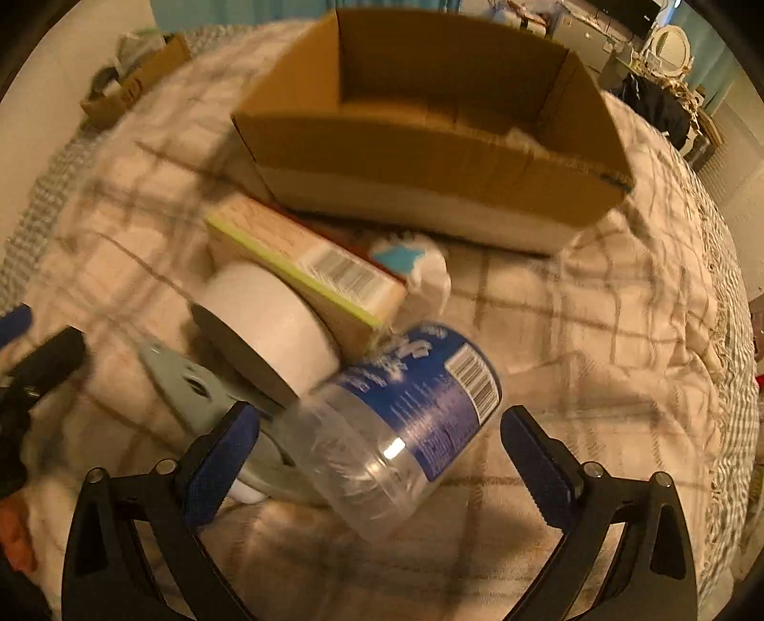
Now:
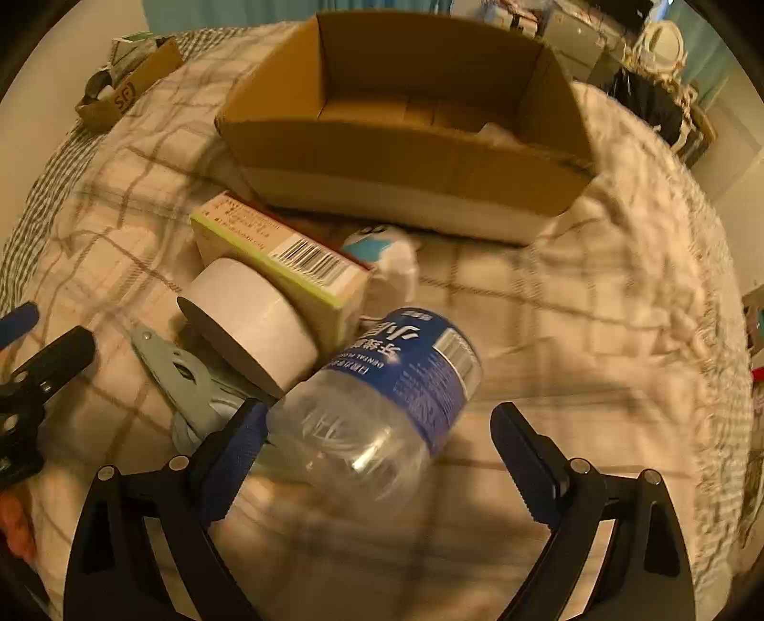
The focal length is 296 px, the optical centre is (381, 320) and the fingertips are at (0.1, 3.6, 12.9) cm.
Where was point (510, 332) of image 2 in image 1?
[540, 346]
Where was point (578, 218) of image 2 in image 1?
[601, 229]
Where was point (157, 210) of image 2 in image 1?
[166, 210]
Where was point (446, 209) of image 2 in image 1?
[478, 219]
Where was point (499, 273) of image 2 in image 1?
[528, 285]
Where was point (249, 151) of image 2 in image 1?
[267, 149]
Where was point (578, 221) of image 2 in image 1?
[602, 232]
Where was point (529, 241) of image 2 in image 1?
[554, 252]
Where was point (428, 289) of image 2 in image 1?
[456, 301]
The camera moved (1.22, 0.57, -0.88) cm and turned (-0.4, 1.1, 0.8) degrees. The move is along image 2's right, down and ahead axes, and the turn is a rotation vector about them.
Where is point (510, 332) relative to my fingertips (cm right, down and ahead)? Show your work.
Match in image 1: (540, 346)
Lens distortion: too large to triangulate
Depth ~ 16.7 cm
Right of the camera ~ 7.8 cm
Down from the camera ~ 0.7 cm
Offset = (right, down, depth) - fingertips = (7.8, 0.7, 16.7) - (0.1, 3.6, 12.9) = (7.7, -2.9, 3.8) cm
Between the fingers? no
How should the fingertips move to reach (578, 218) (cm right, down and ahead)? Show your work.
Match in image 1: (601, 229)
Lens distortion: too large to triangulate
Depth ~ 19.4 cm
Right of the camera ~ 16.2 cm
Down from the camera ~ -8.4 cm
Offset = (right, down, depth) - fingertips = (16.2, -8.4, 19.4) - (0.1, 3.6, 12.9) = (16.1, -12.0, 6.5) cm
Between the fingers? no
